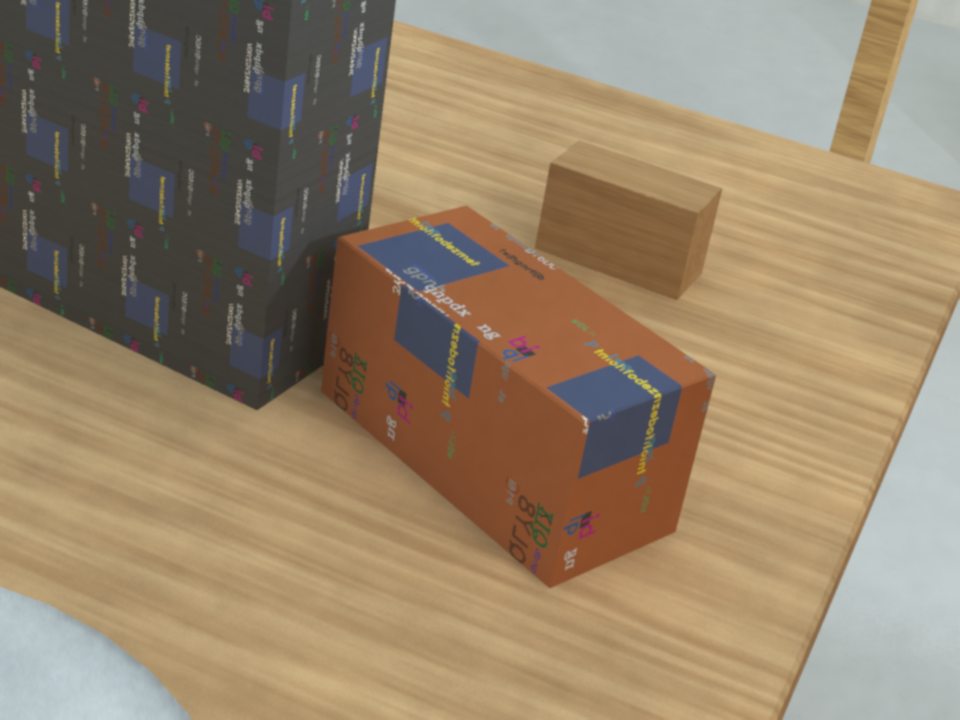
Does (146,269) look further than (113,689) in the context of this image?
Yes

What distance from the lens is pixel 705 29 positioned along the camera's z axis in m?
3.088

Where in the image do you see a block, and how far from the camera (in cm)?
(627,218), 72.7 cm

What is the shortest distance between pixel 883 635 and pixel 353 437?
1147mm

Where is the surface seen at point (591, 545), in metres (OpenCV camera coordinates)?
(0.038, 0.063, 0.552)

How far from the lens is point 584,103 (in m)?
0.914

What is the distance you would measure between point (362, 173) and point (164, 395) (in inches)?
4.41

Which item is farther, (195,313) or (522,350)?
(195,313)

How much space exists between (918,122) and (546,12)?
71.2 cm

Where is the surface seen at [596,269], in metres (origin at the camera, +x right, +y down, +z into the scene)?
(0.053, -0.041, 0.746)

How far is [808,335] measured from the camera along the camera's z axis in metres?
0.724

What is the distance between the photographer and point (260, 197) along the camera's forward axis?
0.569m

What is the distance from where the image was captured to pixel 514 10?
302.7cm

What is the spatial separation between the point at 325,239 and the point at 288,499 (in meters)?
0.101

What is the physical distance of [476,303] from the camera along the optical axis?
566 millimetres

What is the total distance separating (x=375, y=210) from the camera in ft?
2.516

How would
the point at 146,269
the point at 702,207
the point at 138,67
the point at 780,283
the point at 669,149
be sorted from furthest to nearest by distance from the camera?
1. the point at 669,149
2. the point at 780,283
3. the point at 702,207
4. the point at 146,269
5. the point at 138,67

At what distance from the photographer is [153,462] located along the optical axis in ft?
1.895
